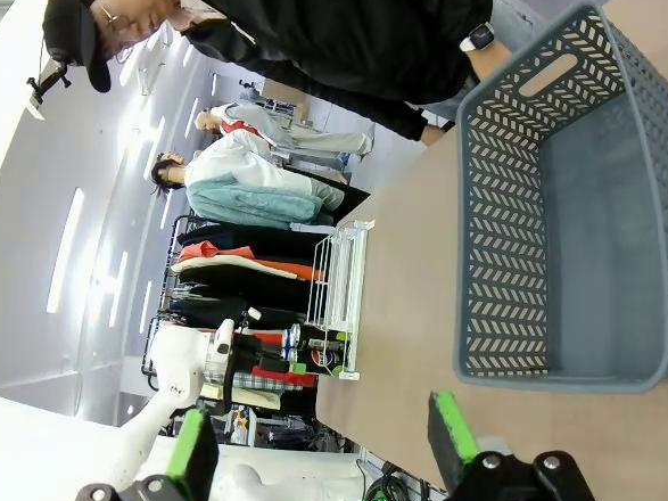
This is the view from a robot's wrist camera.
In camera coordinates, point (600, 497) has a depth of 0.317m.
Along the camera's viewing axis, point (582, 321) is 0.405m out.
Depth comparison of point (659, 308) and point (565, 315): the farther is point (565, 315).
distance from point (659, 308) to point (600, 497) is roughly 0.207m
Seen from the camera, point (635, 203) lies at a depth of 0.356m.
The Euclidean distance from point (582, 321) to point (635, 203) measures 0.145m.
